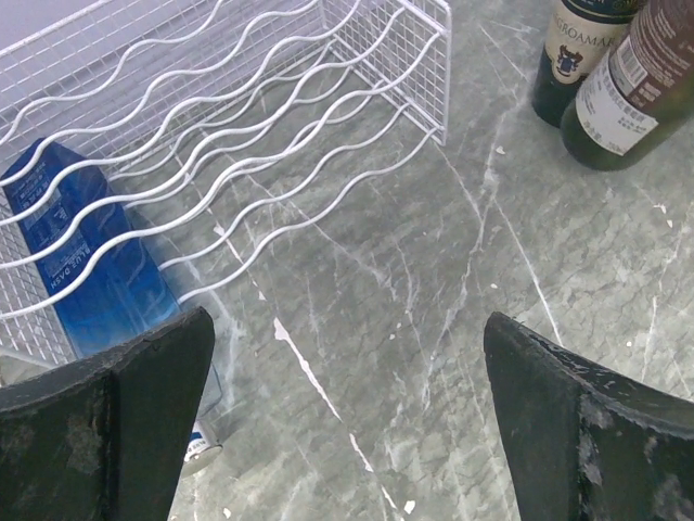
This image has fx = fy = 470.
Would you say the point at <7, 71> sits under 70 centimetres away from the camera? Answer: Yep.
Would you say the point at <399, 441> sits under 60 centimetres away from the camera? Answer: Yep.
Would you say the point at <80, 293> sits under 20 centimetres away from the camera? Answer: Nope.
Would you say the point at <642, 110> sits under 40 centimetres away from the camera? Answer: Yep.
Would you say the point at <551, 262> sits under 90 centimetres away from the camera? Answer: Yep.
Would you say the point at <5, 47> sits under 20 centimetres away from the camera? Answer: Nope.
Estimate depth: the point at <232, 338>. Measure in cm. Answer: 39.1 centimetres.
